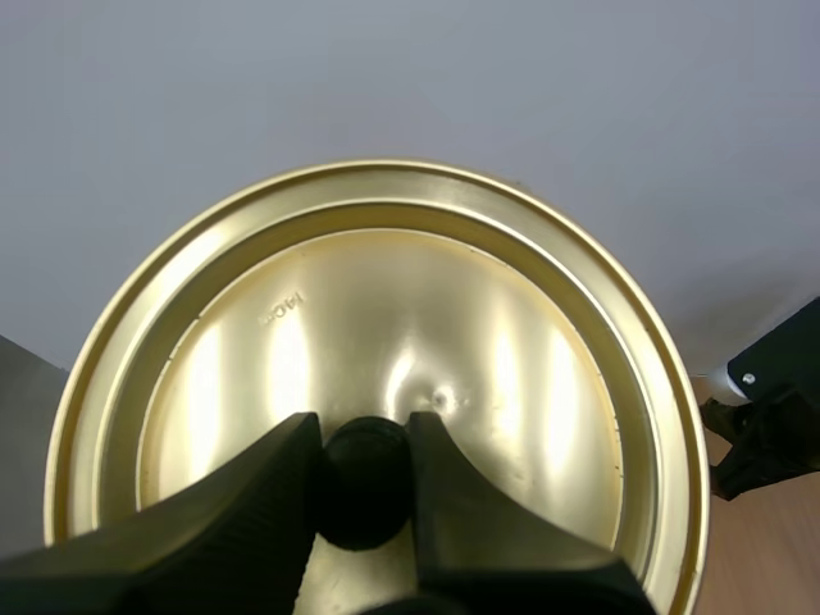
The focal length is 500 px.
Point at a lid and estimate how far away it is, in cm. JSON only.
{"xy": [342, 291], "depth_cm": 14.7}
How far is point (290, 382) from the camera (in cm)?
14.2
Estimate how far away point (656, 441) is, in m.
0.127
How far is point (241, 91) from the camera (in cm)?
24.3
